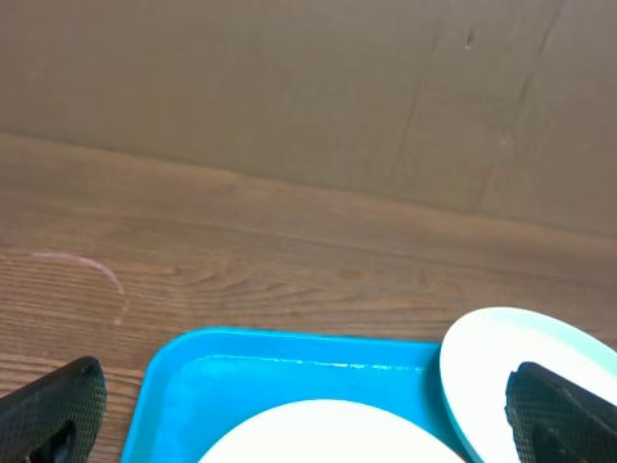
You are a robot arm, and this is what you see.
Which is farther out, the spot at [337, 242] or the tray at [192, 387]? The spot at [337, 242].
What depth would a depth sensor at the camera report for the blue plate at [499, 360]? 34.1 centimeters.
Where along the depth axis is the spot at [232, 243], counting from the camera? 44.5 centimeters.
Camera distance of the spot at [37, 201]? 44.0 centimeters.
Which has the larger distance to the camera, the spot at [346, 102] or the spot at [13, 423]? The spot at [346, 102].
